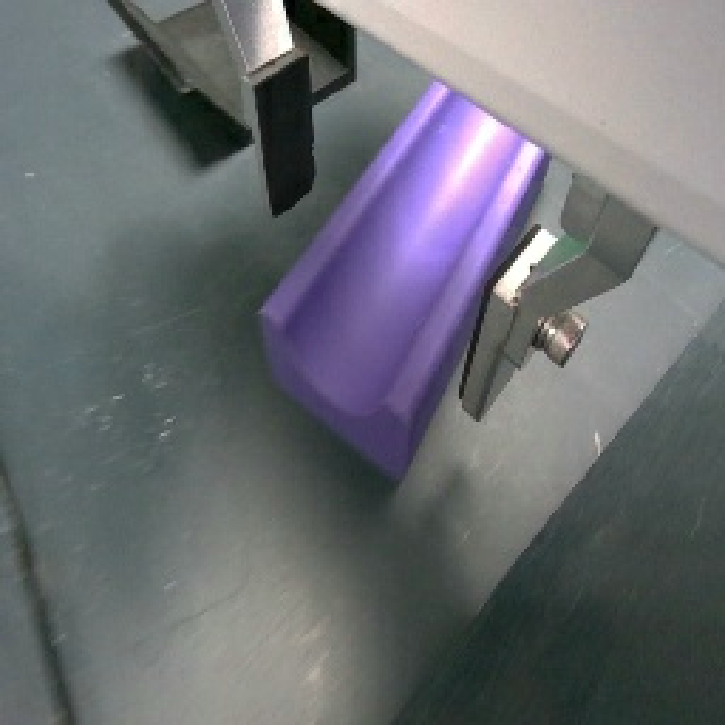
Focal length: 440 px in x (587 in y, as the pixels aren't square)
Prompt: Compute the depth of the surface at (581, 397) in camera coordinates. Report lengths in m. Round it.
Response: 0.17 m.

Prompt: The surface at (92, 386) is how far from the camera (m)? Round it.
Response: 0.18 m.

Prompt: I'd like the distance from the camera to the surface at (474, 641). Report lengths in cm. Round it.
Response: 12 cm.

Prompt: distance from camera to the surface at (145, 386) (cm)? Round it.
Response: 18 cm.

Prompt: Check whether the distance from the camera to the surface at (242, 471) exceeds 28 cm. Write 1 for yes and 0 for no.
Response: 0

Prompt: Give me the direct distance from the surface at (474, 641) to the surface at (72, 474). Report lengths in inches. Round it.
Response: 6 in.

